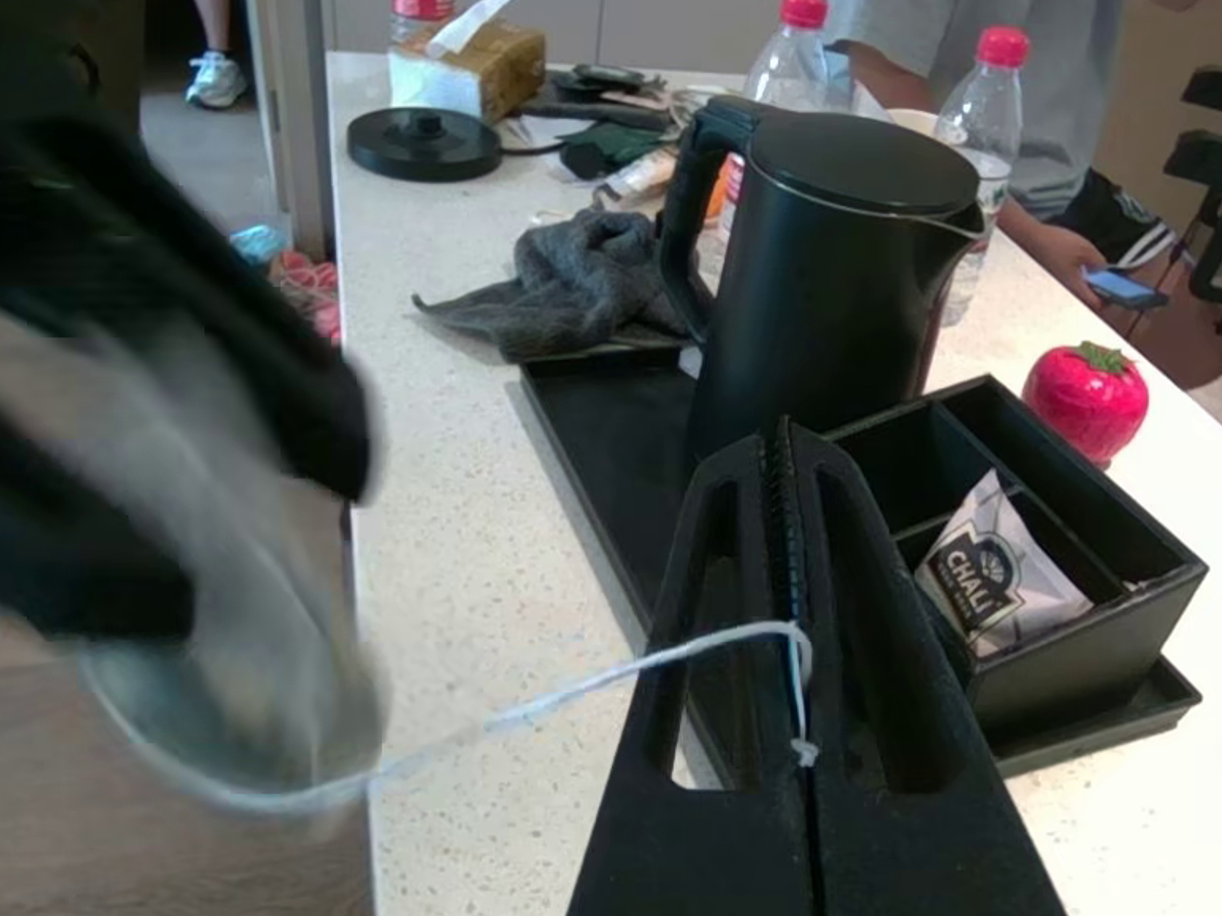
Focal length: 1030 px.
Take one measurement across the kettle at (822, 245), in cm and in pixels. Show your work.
Physical size ≈ 16.4 cm
Edges: (801, 113), (850, 420)
Apparent size = √((850 − 801)² + (420 − 113)²) = 311 px
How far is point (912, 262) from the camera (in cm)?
49.8
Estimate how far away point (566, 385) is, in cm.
65.3
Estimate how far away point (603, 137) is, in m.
0.98
